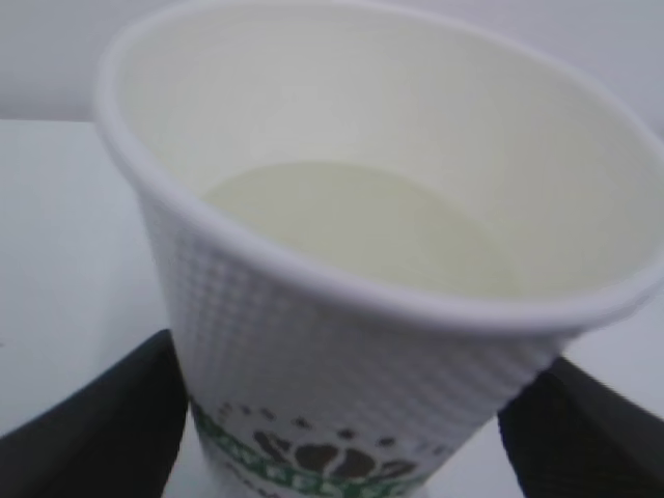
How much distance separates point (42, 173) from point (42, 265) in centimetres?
6.2

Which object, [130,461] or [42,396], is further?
[42,396]

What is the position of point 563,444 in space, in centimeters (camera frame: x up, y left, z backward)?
(-3.7, -4.0, -9.0)

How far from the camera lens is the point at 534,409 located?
100 mm

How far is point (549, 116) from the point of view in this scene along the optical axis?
10.5 cm

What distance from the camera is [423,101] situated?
12.2 centimetres

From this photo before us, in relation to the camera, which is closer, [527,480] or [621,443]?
[621,443]

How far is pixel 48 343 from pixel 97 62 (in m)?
0.172

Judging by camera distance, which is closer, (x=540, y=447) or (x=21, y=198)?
(x=540, y=447)

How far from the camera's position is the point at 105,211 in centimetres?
22.2

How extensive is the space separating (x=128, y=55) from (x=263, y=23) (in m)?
0.034

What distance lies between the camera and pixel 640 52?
1.117 ft

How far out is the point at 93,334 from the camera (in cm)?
17.3

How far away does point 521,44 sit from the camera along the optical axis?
0.319 m

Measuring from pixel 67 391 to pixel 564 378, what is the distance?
5.49 inches

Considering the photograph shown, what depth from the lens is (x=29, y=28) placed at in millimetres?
259

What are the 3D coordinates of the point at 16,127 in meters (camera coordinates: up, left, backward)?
(0.053, 0.160, -0.261)

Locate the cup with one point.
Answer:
[363,260]
